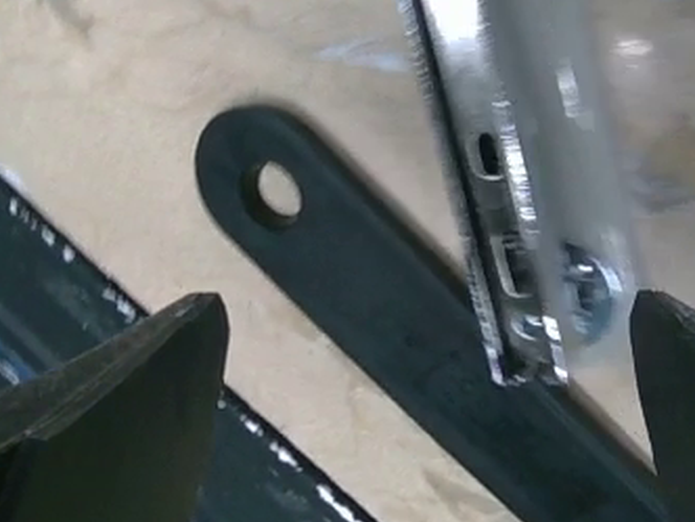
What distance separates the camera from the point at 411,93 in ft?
0.617

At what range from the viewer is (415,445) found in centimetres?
23.6

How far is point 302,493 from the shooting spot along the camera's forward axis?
0.869 feet

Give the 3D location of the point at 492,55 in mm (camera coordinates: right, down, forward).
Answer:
(29, -40, 159)

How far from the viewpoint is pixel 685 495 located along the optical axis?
0.114 m

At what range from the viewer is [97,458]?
9.7 cm

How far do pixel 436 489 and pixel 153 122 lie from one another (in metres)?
0.130

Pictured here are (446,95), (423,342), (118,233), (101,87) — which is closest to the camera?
(446,95)

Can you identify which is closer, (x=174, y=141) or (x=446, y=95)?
(x=446, y=95)

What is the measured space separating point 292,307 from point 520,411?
7.0cm

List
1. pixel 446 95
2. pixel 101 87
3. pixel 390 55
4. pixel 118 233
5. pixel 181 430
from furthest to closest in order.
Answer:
pixel 118 233 → pixel 101 87 → pixel 390 55 → pixel 446 95 → pixel 181 430

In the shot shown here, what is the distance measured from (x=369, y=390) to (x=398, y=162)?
2.80 inches

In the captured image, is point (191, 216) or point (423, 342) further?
point (191, 216)

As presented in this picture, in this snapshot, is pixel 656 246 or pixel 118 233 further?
pixel 118 233

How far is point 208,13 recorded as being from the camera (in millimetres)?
206

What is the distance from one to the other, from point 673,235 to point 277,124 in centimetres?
9.7

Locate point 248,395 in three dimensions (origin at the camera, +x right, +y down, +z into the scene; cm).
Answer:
(-3.0, 4.1, 26.0)

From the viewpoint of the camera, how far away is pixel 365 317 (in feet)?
0.711

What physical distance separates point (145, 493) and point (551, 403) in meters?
0.117

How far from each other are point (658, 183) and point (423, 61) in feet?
0.184

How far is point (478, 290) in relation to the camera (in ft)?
0.597

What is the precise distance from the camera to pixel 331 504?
0.261 m

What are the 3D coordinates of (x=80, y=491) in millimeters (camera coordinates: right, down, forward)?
(-28, 25, 93)
